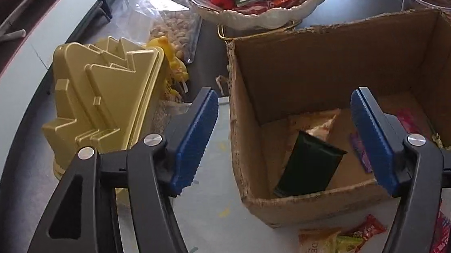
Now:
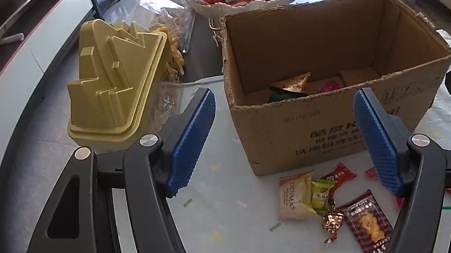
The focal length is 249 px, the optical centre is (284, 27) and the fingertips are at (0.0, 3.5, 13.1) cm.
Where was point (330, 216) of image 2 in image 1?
out of view
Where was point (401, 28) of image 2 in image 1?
out of view
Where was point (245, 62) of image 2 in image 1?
[259, 91]
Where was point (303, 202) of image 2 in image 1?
out of view
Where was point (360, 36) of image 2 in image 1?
[402, 59]
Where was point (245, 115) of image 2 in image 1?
[258, 207]
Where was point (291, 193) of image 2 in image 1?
out of view
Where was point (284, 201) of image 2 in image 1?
out of view
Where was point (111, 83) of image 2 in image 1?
[93, 124]
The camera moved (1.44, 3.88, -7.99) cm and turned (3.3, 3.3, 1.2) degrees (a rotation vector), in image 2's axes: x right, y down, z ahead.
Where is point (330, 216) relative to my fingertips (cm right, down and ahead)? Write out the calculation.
In image 1: out of view, so can't triangulate
Depth by eye ≈ 20.5 cm
Right of the camera ≈ 4.9 cm
Down from the camera ≈ 20.2 cm
Offset = (right, down, depth) − fingertips = (4.9, 20.2, 20.5) − (0.0, 3.5, 13.1) = (4.9, 16.7, 7.4) cm
Between the fingers? no
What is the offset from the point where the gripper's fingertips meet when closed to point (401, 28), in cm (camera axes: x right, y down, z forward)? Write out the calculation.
In image 1: out of view, so can't triangulate
Depth by eye ≈ 31.0 cm
Right of the camera ≈ 15.8 cm
Down from the camera ≈ 0.2 cm
Offset = (right, down, depth) − fingertips = (15.8, 0.2, 31.0) − (0.0, 3.5, 13.1) = (15.8, -3.3, 17.9) cm
Between the fingers? no
